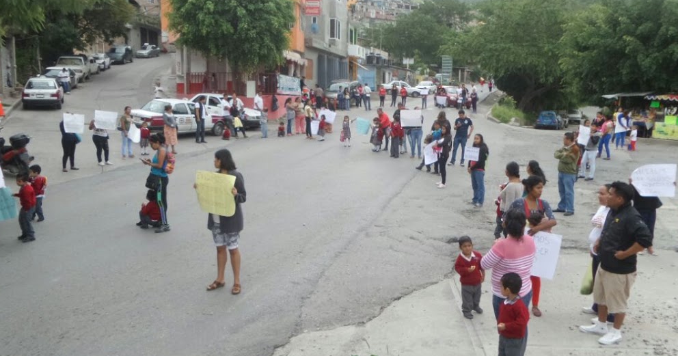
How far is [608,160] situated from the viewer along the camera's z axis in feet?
64.9

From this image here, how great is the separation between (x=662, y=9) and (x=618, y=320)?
79.9ft

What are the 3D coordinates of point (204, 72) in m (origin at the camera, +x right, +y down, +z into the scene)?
(-7.68, -6.03, 36.19)

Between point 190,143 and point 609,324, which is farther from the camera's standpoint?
point 190,143

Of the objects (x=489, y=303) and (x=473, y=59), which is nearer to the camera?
(x=489, y=303)

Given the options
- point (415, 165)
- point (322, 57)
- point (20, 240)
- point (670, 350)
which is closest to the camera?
point (670, 350)

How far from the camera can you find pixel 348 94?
138 feet

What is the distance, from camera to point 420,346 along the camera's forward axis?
6.41 m

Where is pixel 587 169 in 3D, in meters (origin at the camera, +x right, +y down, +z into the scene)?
(6.57, -0.22, 16.64)

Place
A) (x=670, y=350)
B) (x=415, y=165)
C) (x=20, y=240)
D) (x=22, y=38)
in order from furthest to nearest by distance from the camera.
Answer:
1. (x=22, y=38)
2. (x=415, y=165)
3. (x=20, y=240)
4. (x=670, y=350)

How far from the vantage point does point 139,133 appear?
1818cm

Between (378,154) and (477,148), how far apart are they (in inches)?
326

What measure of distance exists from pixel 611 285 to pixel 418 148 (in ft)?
44.6

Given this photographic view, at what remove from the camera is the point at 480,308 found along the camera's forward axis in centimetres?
732

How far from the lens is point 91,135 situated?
24084 mm

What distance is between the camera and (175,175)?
52.5 feet

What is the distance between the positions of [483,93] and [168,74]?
116 ft

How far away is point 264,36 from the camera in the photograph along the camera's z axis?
31393 millimetres

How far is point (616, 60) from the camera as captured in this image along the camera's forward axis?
28.8 metres

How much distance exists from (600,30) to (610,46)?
1233 mm

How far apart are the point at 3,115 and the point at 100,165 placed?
34.0ft

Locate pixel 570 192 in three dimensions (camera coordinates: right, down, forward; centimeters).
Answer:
(459, 28, 1248)

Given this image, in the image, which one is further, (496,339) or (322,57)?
(322,57)
